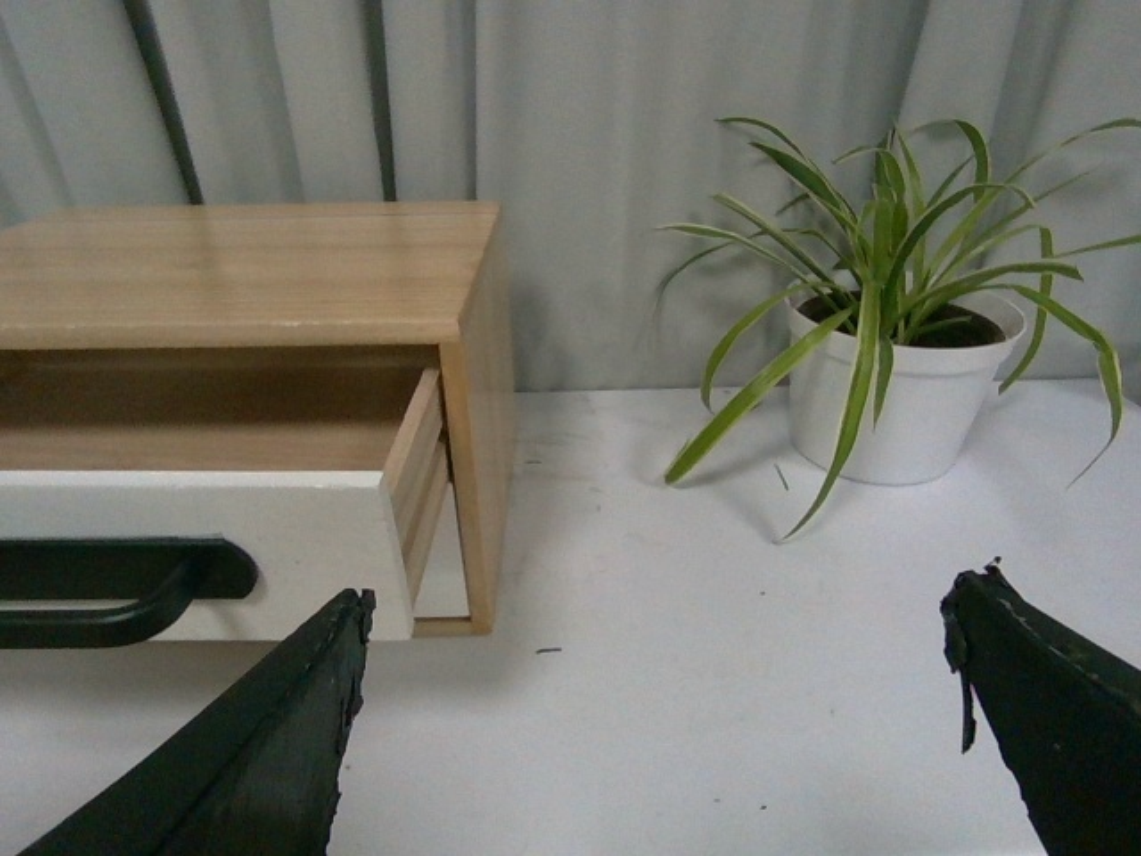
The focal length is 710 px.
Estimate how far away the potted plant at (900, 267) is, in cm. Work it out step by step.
Physical span ≈ 27.9 cm
Edge pixels: (900, 482), (901, 131)
Span in pixels = √((901 - 900)² + (482 - 131)²) = 351 px
Depth = focal length · physical span / span in pixels = 710 · 27.9 / 351 = 56.4 cm
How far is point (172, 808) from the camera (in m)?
0.063
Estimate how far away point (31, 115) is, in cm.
55.3
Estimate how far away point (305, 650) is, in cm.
8.4
